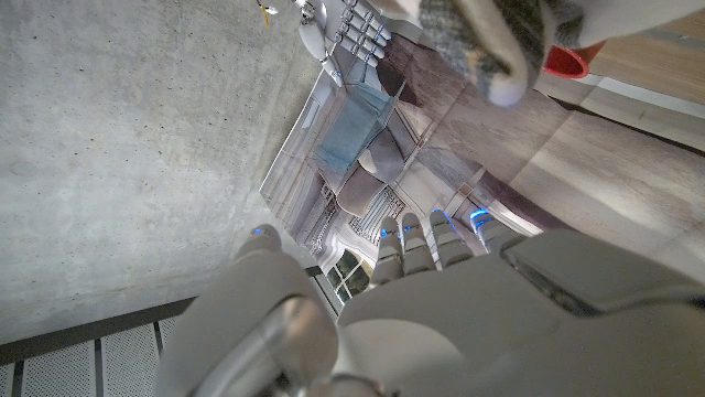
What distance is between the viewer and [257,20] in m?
0.811

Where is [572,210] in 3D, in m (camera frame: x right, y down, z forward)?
(0.394, -0.001, 0.440)

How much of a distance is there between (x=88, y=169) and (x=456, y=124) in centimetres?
111.6

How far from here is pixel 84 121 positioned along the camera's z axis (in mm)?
703

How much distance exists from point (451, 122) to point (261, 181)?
0.929m

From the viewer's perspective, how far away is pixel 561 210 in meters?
0.450

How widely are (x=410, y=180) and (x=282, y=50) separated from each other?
67.8 cm

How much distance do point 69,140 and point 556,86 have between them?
48.96 inches

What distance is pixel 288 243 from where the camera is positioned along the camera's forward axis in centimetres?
167.6

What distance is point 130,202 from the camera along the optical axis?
2.991 ft

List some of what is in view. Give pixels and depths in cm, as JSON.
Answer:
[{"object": "red cup", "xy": [564, 62], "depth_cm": 30.2}, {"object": "scarf", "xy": [476, 39], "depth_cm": 8.0}]

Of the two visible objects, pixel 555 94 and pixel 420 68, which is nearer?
pixel 555 94

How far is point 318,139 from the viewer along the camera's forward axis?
3.483 ft

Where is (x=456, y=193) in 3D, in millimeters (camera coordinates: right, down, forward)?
(246, -38, 583)

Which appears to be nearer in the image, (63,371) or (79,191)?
(79,191)

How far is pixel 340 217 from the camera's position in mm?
877

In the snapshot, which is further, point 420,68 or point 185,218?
point 185,218

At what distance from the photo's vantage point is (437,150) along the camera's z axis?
63.4 centimetres
